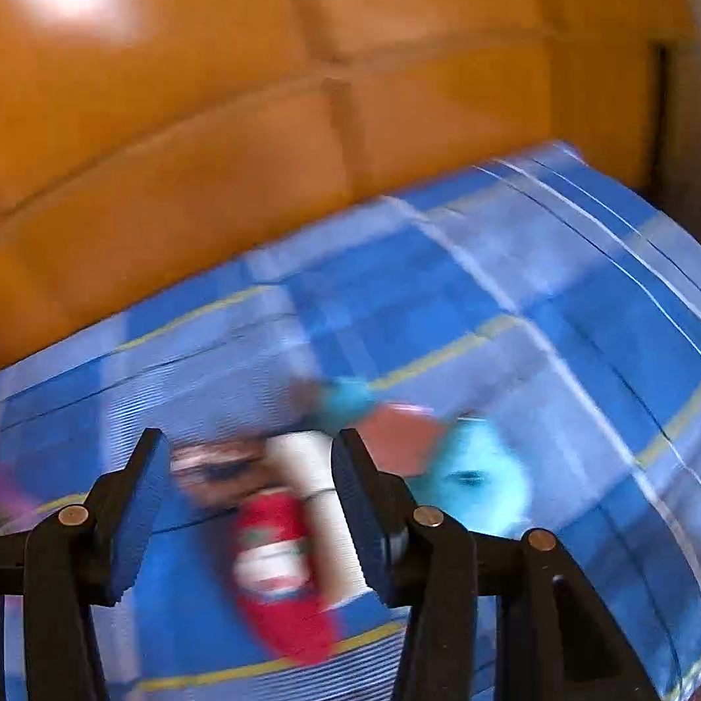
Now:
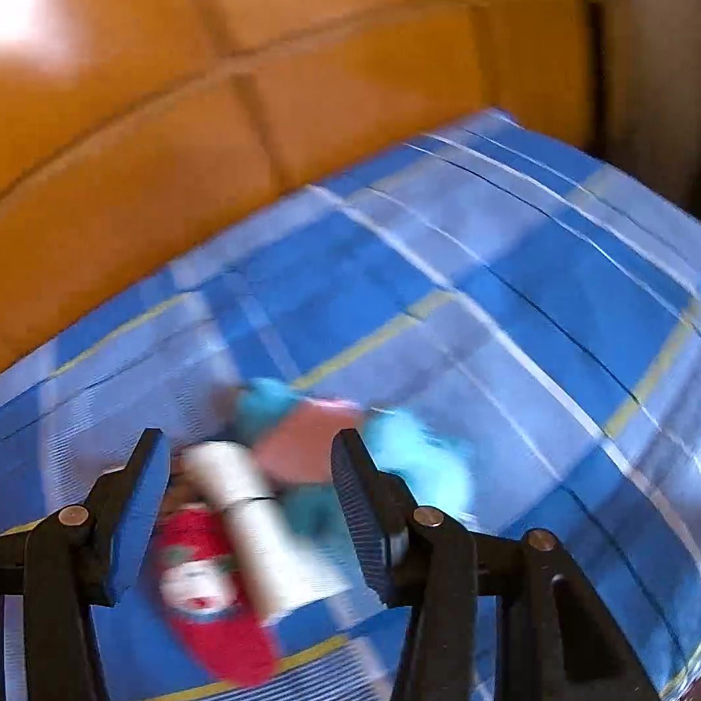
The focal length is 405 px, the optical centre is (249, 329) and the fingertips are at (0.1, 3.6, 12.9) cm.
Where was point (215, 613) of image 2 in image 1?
[286, 593]
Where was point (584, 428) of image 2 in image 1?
[621, 457]
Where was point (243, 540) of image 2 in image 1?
[321, 527]
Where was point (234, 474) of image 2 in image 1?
[318, 465]
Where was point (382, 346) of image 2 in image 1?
[452, 361]
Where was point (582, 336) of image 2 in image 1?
[627, 373]
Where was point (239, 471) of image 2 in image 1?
[322, 462]
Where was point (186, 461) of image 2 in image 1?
[269, 449]
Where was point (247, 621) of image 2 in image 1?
[314, 602]
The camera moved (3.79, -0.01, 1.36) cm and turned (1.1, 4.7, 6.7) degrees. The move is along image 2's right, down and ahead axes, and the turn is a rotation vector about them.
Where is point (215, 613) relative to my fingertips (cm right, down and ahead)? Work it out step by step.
Match in image 1: (286, 593)
Lens distortion: too large to triangulate
Depth ~ 16.7 cm
Right of the camera ~ -1.7 cm
Down from the camera ~ 14.3 cm
From the fingertips = (right, down, depth) - fingertips = (-1.7, 14.3, 16.7) - (0.1, 3.6, 12.9) = (-1.8, 10.7, 3.8) cm
Between the fingers? no
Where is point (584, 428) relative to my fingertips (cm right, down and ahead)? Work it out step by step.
Match in image 1: (621, 457)
Lens distortion: too large to triangulate
Depth ~ 17.4 cm
Right of the camera ~ 20.0 cm
Down from the camera ~ 5.9 cm
From the fingertips = (right, down, depth) - fingertips = (20.0, 5.9, 17.4) - (0.1, 3.6, 12.9) = (19.9, 2.3, 4.5) cm
Between the fingers? no
